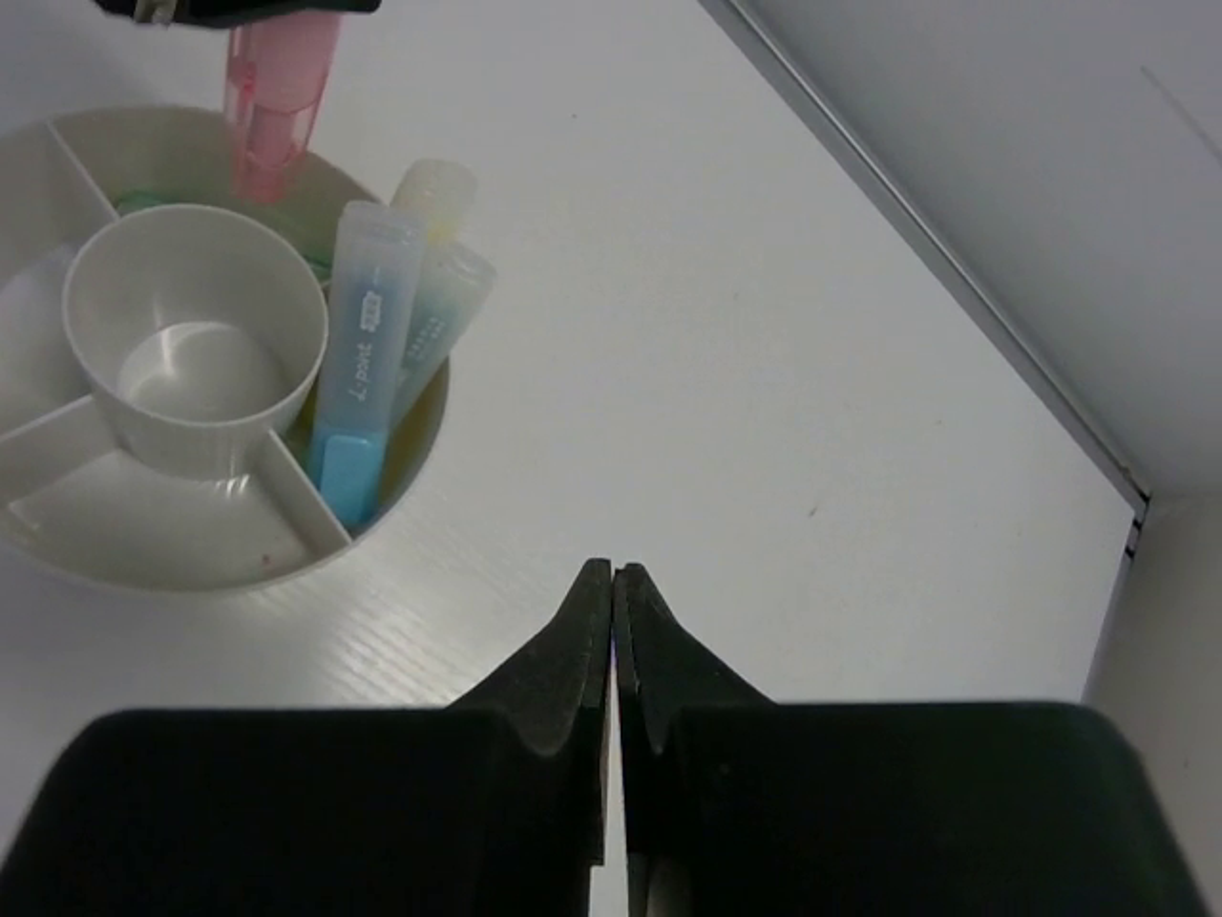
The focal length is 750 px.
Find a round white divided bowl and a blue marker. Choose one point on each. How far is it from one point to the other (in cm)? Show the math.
Round white divided bowl: at (138, 329), depth ≈ 22.0 cm
Blue marker: at (379, 247), depth ≈ 20.7 cm
Difference in the image plane ≈ 7.9 cm
Depth difference = 22.0 - 20.7 = 1.3 cm
Straight-line distance = √(difference in the image plane² + depth difference²) = √(7.9² + 1.3²) = 8.0 cm
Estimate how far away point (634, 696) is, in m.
0.081
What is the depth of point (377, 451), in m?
0.246
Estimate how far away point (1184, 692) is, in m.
0.557
